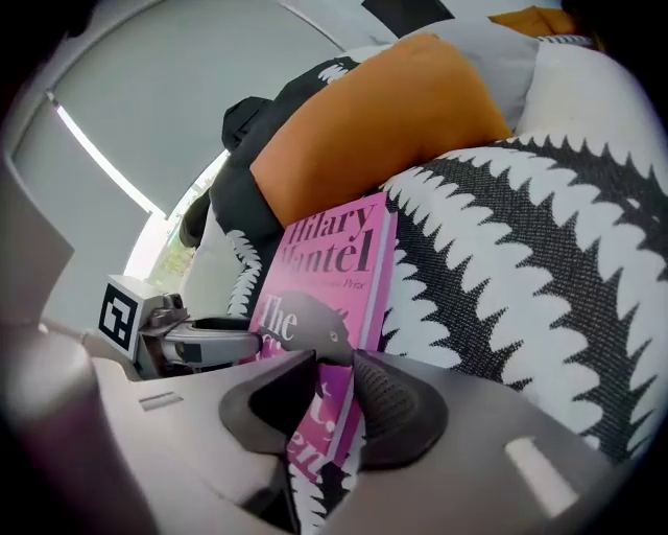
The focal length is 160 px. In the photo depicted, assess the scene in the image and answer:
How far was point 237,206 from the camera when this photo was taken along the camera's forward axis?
0.870ft

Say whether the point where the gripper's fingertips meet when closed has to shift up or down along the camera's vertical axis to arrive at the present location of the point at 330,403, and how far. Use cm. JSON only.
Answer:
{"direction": "down", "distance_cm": 3.9}

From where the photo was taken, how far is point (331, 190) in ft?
0.641

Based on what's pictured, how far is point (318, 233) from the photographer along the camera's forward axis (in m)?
0.169

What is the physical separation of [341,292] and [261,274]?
230 millimetres

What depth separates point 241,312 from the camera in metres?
0.227

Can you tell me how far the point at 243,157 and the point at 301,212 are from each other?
0.840ft

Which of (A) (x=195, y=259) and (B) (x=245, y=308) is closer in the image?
(B) (x=245, y=308)

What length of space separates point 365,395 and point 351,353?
0.100ft

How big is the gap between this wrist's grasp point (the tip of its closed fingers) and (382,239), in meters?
0.089

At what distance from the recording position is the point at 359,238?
130mm

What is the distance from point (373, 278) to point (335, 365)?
0.066 m

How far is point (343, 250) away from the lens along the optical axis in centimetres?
13.3

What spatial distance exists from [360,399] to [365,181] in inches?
8.65

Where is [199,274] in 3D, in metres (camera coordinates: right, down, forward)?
(-0.323, 0.008, 0.313)

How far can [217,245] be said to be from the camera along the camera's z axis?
32.4cm

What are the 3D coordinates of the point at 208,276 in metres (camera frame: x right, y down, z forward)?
(-0.294, 0.013, 0.312)

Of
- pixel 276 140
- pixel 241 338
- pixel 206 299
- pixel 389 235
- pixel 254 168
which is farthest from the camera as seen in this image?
pixel 206 299

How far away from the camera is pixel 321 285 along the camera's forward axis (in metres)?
0.133

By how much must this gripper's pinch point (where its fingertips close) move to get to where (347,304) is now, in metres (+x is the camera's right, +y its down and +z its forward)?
(0.016, -0.029, 0.003)

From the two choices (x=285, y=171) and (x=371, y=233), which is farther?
(x=285, y=171)

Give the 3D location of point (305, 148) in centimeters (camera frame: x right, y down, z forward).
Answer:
(-3.6, -15.3, 16.8)

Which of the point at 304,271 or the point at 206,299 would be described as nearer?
the point at 304,271

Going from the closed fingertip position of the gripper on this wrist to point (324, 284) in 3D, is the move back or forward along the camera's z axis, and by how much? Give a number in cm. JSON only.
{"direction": "forward", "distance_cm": 2.5}

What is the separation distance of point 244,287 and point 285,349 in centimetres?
18.0

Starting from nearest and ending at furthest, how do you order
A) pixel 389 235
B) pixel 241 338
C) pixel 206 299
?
1. pixel 389 235
2. pixel 241 338
3. pixel 206 299

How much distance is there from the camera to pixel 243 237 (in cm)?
27.2
